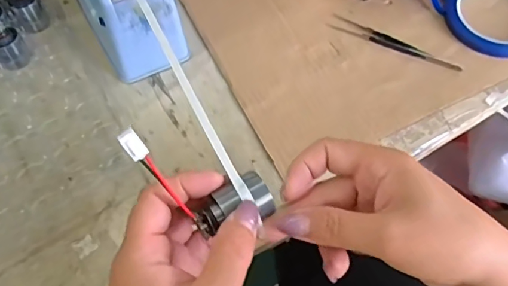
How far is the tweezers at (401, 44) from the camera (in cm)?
45.2
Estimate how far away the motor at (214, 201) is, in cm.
23.9
